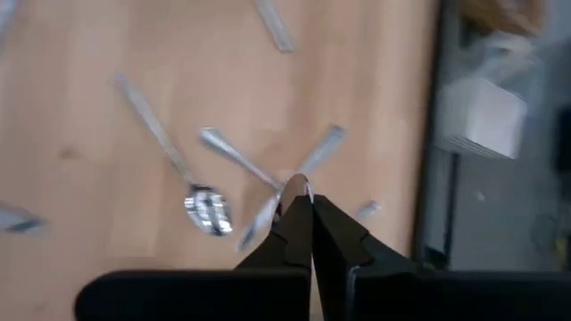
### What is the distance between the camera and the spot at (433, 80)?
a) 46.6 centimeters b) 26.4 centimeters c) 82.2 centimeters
a

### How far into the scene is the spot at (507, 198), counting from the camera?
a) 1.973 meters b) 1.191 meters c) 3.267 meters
a

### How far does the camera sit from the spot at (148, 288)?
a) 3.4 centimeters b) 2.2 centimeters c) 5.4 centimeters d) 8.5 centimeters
a

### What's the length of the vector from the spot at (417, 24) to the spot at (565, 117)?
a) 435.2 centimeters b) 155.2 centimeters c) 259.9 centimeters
c

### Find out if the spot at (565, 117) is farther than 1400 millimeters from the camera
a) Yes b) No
a

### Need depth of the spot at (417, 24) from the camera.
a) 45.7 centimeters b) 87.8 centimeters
a

